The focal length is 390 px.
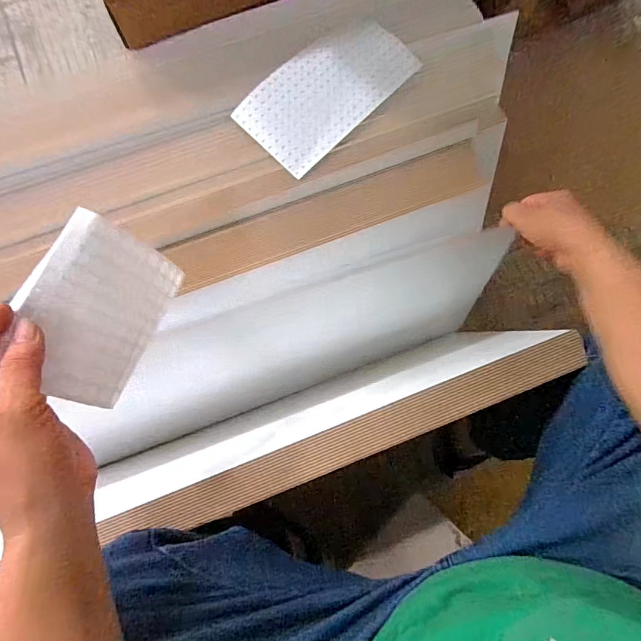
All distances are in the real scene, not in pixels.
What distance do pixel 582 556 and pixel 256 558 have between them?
0.911 feet

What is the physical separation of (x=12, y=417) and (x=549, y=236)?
17.65 inches

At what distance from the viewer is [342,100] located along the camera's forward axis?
19.90 inches

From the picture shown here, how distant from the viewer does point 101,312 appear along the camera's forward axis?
27.9cm

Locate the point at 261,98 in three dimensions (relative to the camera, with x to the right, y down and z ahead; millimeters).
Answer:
(-76, -282, 499)

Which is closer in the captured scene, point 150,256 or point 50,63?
point 150,256

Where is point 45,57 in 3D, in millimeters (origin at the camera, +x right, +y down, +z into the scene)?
(-658, -631, 940)

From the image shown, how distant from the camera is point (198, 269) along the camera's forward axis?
481 mm

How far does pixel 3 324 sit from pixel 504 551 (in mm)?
440

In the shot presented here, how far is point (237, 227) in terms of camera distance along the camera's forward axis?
19.18 inches

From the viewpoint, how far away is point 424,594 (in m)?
0.333

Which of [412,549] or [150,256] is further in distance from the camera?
[412,549]

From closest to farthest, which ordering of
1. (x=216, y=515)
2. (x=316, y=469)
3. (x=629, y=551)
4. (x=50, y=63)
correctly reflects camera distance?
(x=629, y=551), (x=216, y=515), (x=316, y=469), (x=50, y=63)

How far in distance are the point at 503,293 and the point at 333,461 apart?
22.86 inches

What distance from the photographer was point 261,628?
31.3cm

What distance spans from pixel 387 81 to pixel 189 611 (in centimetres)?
60.4

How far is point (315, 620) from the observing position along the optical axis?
1.081ft

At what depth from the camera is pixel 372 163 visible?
492 mm

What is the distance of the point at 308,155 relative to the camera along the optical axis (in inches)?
19.66

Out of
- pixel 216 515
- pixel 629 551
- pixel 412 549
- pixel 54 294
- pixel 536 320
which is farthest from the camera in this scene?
pixel 536 320

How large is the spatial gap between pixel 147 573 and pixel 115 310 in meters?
0.202

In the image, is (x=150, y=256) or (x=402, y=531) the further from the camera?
(x=402, y=531)

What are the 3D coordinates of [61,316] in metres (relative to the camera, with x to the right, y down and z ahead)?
(-0.172, -0.003, 0.260)
